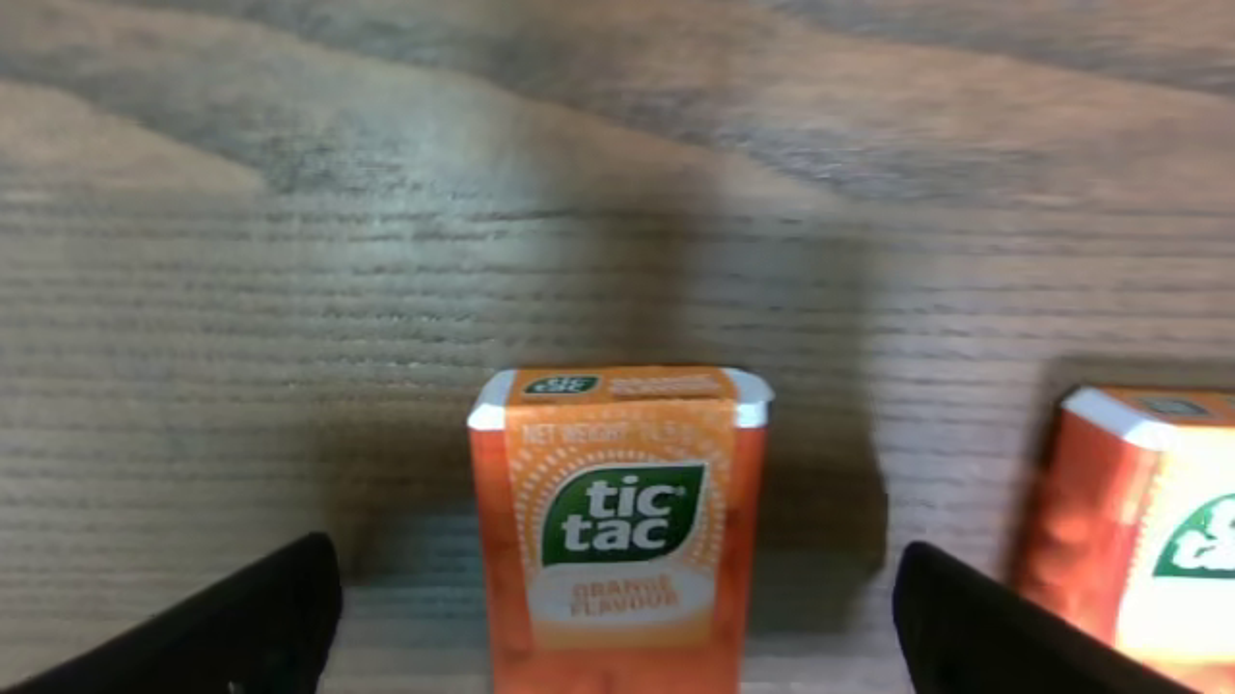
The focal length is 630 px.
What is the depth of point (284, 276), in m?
0.087
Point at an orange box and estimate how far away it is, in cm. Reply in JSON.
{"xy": [614, 450], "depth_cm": 8.0}
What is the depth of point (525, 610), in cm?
8.7
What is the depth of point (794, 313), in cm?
8.9
